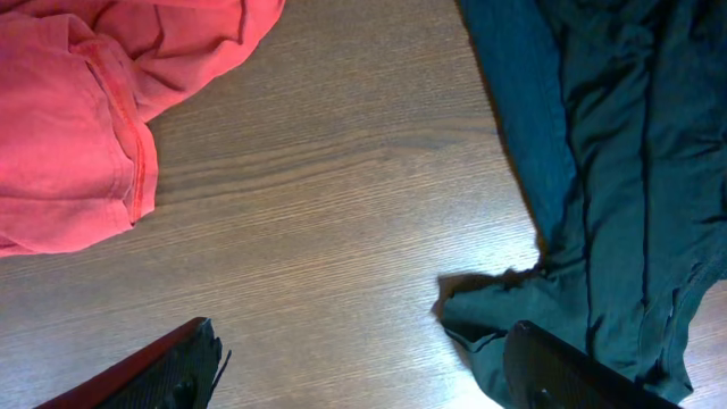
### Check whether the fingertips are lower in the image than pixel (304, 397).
no

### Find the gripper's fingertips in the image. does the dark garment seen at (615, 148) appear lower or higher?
higher

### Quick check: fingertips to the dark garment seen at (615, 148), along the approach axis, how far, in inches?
8.0

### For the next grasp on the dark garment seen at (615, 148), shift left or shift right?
right

